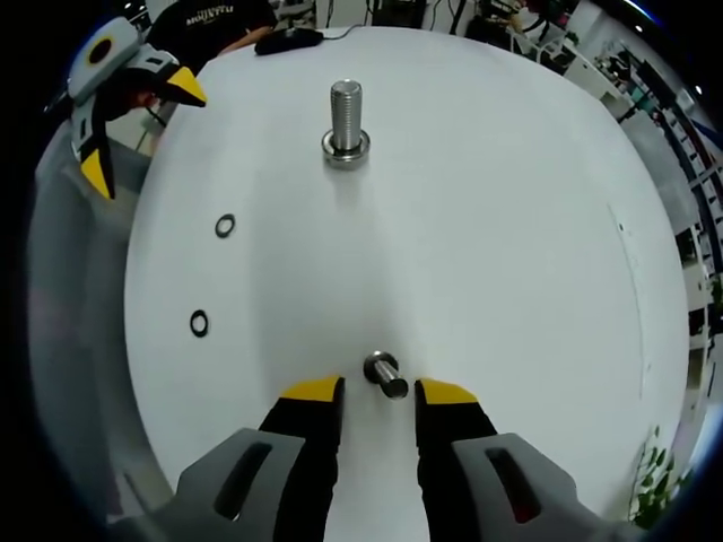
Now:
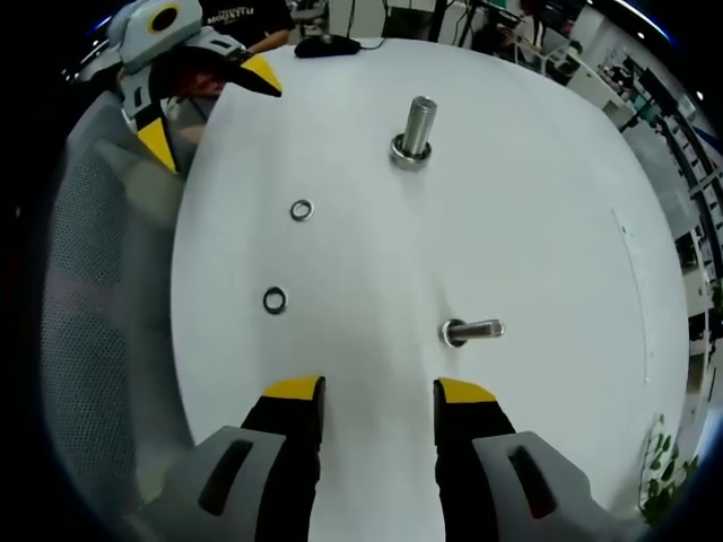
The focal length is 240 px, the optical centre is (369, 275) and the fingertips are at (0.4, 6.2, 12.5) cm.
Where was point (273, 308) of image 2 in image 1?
[199, 330]
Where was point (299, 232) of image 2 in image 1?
[225, 249]
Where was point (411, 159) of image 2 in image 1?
[348, 157]
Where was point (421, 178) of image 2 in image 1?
[360, 178]
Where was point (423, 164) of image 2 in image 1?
[361, 161]
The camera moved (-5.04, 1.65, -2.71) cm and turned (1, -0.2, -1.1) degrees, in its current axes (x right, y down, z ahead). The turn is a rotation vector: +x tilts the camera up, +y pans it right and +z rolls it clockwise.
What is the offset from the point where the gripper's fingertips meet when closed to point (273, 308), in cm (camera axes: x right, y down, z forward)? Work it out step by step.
In image 1: (199, 330)
Lens distortion: too large to triangulate
Depth ≈ 15.8 cm
Right of the camera ≈ -6.8 cm
Down from the camera ≈ 2.3 cm
From the fingertips = (right, down, depth) - fingertips = (-6.8, 2.3, 15.8) - (0.4, 6.2, 12.5) = (-7.2, -3.9, 3.3) cm
If I closed now, would that point be between the fingertips? no
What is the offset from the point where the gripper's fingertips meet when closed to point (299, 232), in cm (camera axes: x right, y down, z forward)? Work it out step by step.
In image 1: (225, 249)
Lens distortion: too large to triangulate
Depth ≈ 17.4 cm
Right of the camera ≈ -5.3 cm
Down from the camera ≈ -3.3 cm
From the fingertips = (right, down, depth) - fingertips = (-5.3, -3.3, 17.4) - (0.4, 6.2, 12.5) = (-5.7, -9.5, 4.9) cm
If I closed now, would that point be between the fingertips? no
